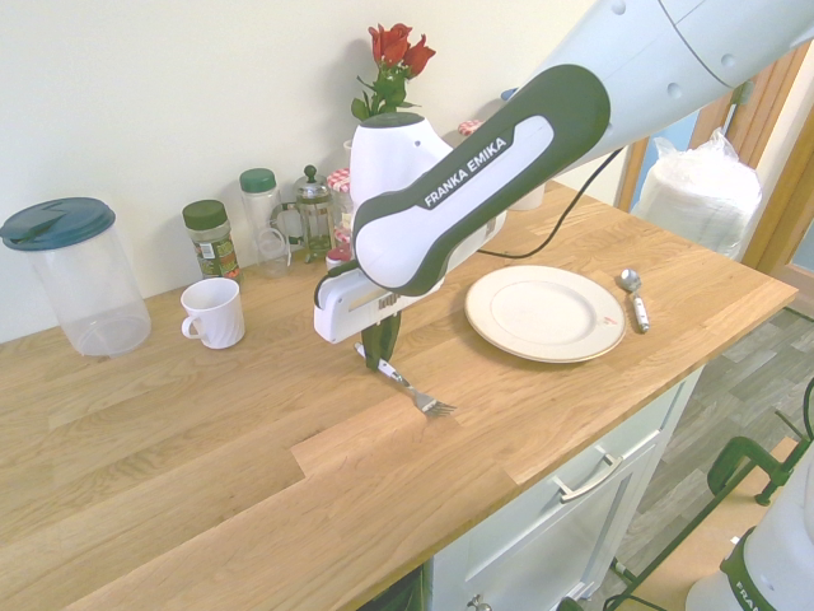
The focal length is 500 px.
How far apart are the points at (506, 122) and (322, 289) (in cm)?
29.6
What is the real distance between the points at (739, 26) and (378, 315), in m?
0.454
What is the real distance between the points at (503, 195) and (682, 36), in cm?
14.3
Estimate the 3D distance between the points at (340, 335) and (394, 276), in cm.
18.8
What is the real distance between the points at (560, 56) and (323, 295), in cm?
34.7
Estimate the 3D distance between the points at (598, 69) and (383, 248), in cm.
21.0
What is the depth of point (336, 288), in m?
0.576
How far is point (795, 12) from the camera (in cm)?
27.8
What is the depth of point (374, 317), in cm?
63.7
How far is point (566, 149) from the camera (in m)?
0.340
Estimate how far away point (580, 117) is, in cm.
32.8
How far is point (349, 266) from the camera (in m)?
0.581
